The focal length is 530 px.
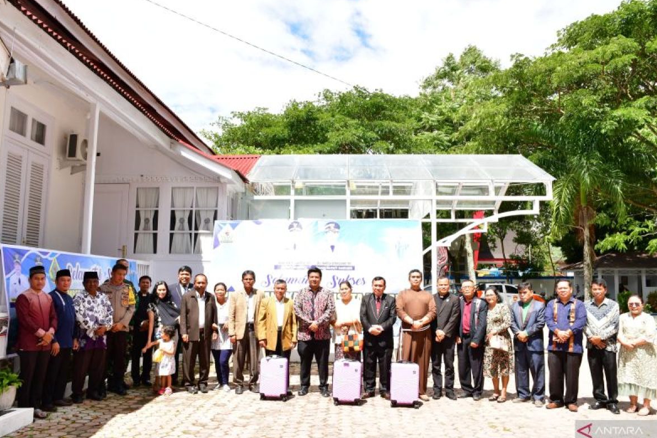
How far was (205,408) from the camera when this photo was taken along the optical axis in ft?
22.0

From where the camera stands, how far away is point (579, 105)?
53.4ft

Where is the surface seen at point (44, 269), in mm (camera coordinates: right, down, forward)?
(-3443, 610, 6405)

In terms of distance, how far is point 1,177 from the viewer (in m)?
8.62

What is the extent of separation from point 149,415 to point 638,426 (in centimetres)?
573

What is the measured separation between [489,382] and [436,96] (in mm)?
22115

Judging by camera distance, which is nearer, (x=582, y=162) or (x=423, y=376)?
(x=423, y=376)

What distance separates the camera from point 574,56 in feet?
53.5

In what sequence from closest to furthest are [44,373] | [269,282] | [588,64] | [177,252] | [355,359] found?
[44,373] < [355,359] < [269,282] < [177,252] < [588,64]

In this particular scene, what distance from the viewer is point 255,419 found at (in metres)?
6.20

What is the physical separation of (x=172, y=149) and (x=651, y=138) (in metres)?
14.5

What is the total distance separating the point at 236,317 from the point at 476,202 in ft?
23.6

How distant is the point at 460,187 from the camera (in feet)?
35.9

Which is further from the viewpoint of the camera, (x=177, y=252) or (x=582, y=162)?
(x=582, y=162)

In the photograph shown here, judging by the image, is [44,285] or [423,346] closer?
[44,285]

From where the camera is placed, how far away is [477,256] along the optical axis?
30.1 m

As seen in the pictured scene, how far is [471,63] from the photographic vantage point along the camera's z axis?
3055cm

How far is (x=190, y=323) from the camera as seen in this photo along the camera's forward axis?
25.1 ft

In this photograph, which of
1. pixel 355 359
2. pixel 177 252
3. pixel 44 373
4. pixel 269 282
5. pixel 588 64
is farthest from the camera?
pixel 588 64

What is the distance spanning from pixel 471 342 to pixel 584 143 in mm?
11666

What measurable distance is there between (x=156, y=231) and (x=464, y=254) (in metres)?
24.4

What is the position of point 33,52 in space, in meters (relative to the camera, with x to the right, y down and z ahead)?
(-3.72, -2.10, 6.67)

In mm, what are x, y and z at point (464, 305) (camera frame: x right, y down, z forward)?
(2010, 1280, 7759)
